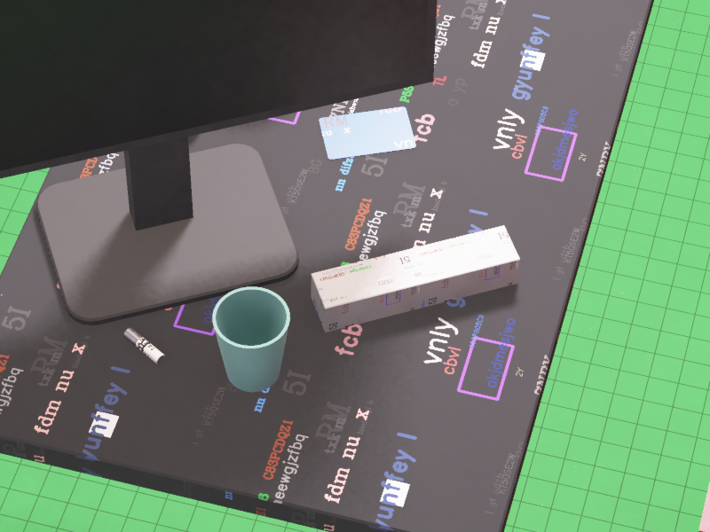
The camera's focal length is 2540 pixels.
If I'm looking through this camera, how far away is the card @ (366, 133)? Roughly 2.45 m from the viewpoint.
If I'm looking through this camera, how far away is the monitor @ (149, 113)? Roughly 2.23 m from the viewpoint.
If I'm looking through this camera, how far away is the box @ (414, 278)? Roughly 2.30 m from the viewpoint.
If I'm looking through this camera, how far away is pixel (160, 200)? Roughly 2.34 m from the viewpoint.
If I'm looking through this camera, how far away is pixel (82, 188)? Roughly 2.40 m from the viewpoint.
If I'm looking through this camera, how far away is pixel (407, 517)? Roughly 2.18 m from the viewpoint.
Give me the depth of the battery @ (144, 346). Its depth is about 2.28 m.
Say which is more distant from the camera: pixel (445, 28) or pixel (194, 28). Looks like pixel (445, 28).
